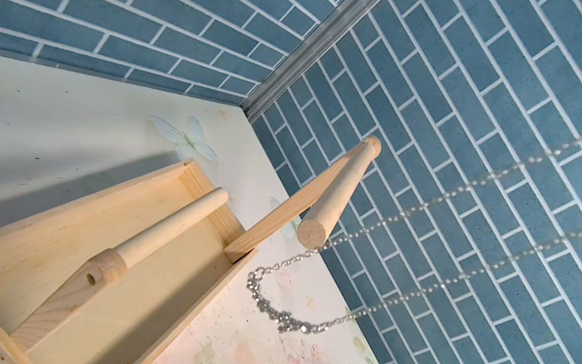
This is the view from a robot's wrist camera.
camera to point <454, 209> distance pls
Tell me briefly.
=> Along the camera's viewing axis, point <454, 209> is 65.0 centimetres out.
How do point <157, 198> and point <47, 217> compare, which is closer to the camera? Tell me briefly.
=> Weighing point <157, 198> against point <47, 217> for camera distance, the nearer is point <47, 217>.
Would you say point <252, 237> or point <444, 54> is farther from the camera? Tell me briefly.
=> In this photo, of point <252, 237> and point <444, 54>, the more distant one is point <444, 54>.
How far off is point <356, 71> from whoever took this picture? Tell me briefly.
=> The distance from the camera to point <356, 71> is 72.7 centimetres.
Depth to point <163, 356>, please. Tell me briefly.
=> Point <163, 356> lies at roughly 35.3 centimetres from the camera.
